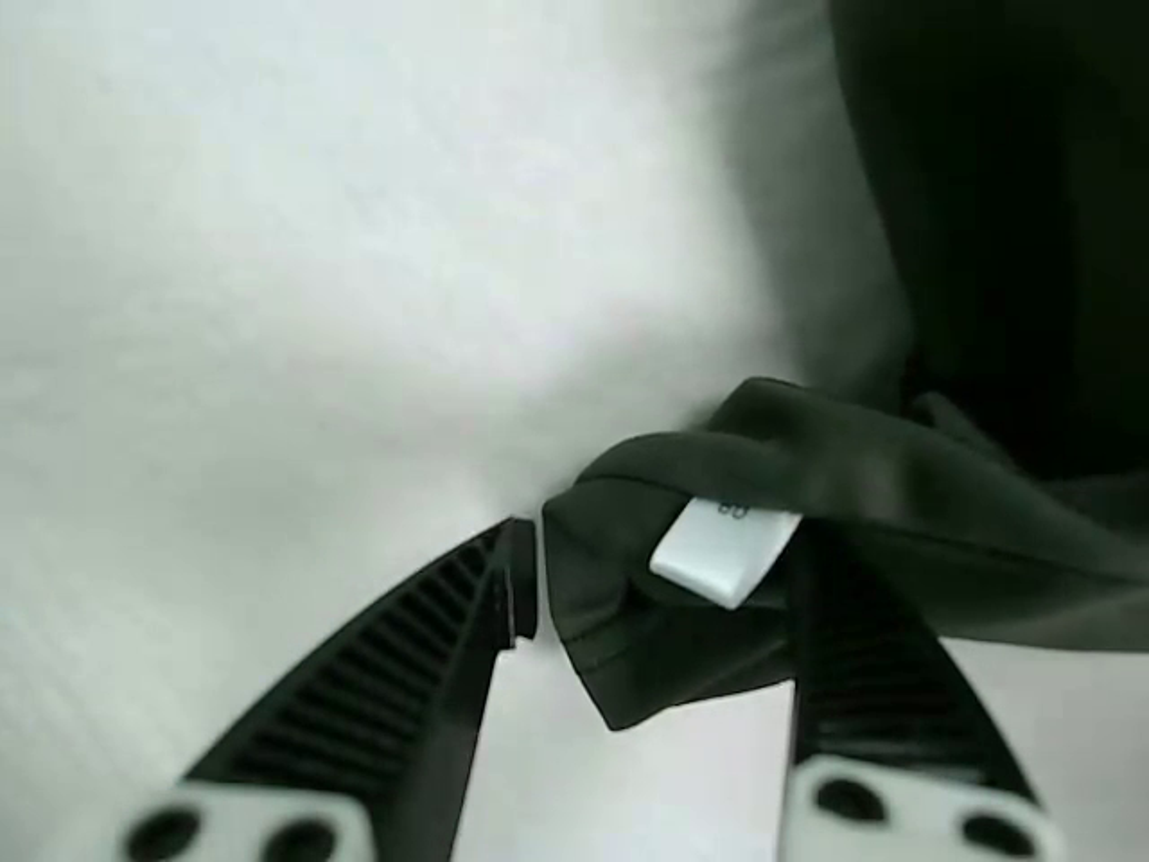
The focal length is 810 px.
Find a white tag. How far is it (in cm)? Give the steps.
Pixel: (720, 543)
Opposite edges: (676, 519), (770, 566)
Apparent span = sqrt((770 - 676)^2 + (566 - 519)^2) = 105 px
True span ≈ 1.5 cm
Distance from the camera = focal length * true span / apparent span = 810 * 1.5 / 105 = 11.6 cm
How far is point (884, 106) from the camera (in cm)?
12.5
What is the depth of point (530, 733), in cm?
17.7
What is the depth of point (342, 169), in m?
0.133
